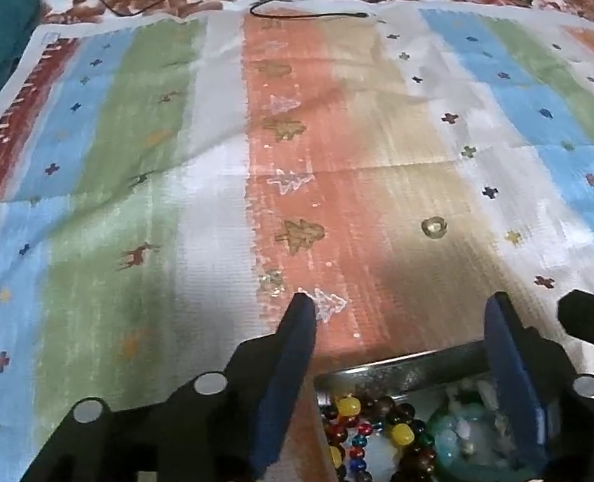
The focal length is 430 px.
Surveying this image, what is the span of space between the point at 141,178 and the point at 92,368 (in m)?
0.182

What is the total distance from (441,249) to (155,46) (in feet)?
1.666

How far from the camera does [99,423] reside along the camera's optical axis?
76 millimetres

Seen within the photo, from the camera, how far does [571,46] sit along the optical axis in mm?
627

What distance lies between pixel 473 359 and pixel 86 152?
43.0 cm

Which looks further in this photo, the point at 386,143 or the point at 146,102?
the point at 146,102

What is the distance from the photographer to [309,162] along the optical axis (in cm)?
41.8

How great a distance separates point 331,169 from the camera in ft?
1.348

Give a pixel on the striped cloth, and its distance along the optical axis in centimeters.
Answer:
(320, 129), 44.5 centimeters

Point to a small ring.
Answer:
(433, 225)

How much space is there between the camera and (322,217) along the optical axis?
374 millimetres

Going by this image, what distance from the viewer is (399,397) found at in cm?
26.7

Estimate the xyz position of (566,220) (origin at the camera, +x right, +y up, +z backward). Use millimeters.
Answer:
(258, 16, -358)

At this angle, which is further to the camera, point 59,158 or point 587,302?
point 59,158

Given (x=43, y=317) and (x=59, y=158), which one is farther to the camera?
(x=59, y=158)

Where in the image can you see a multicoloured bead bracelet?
(383,445)

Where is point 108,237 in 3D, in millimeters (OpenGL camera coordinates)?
(-169, 0, -358)

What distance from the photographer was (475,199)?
384mm

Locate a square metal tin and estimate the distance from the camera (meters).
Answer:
(391, 362), 0.223 meters

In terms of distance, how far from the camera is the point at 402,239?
1.173 ft

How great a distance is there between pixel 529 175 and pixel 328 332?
0.888ft
